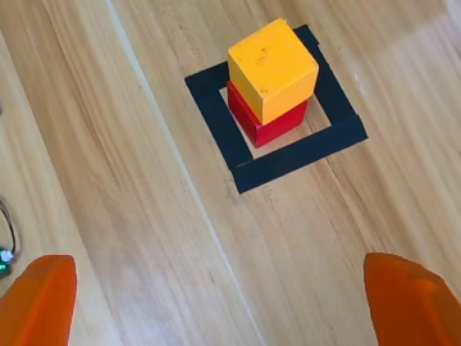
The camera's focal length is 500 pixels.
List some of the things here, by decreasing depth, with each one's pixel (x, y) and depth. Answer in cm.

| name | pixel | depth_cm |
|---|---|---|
| red cube | [259, 133] | 34.6 |
| yellow cube | [272, 69] | 29.8 |

